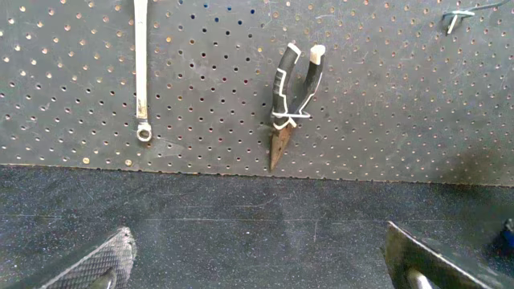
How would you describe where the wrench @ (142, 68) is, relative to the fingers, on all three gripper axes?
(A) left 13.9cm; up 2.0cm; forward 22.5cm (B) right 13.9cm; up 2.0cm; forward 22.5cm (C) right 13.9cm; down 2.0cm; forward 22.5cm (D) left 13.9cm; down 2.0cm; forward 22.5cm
(A) left 13.9cm; up 2.0cm; forward 22.5cm
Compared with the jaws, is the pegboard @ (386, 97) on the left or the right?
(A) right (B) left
(A) right
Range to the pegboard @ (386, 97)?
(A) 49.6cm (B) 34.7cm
(B) 34.7cm
